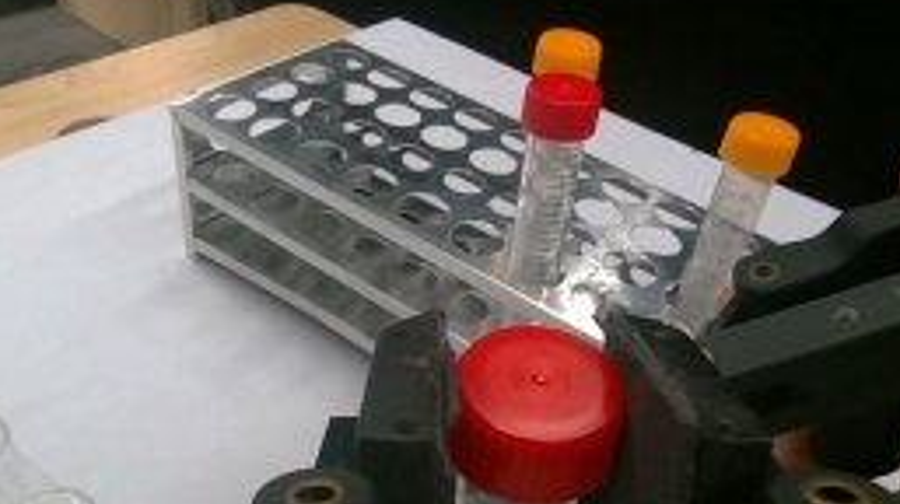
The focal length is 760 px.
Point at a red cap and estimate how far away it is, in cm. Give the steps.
Position in the image: (537, 425)
Edges: (460, 414), (621, 414)
Size in the image = 621 − 460 = 161 px
Real size ≈ 1.9 cm
Distance from the camera = focal length × real size / size in the image = 760 × 1.9 / 161 = 9.0 cm
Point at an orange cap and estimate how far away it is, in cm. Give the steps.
Position in the image: (761, 141)
Edges: (728, 127), (794, 160)
Size in the image = √((794 − 728)² + (160 − 127)²) = 74 px
Real size ≈ 2.2 cm
Distance from the camera = focal length × real size / size in the image = 760 × 2.2 / 74 = 22.6 cm
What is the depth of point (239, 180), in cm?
31.0
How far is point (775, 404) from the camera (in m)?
0.132
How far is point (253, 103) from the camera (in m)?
0.300
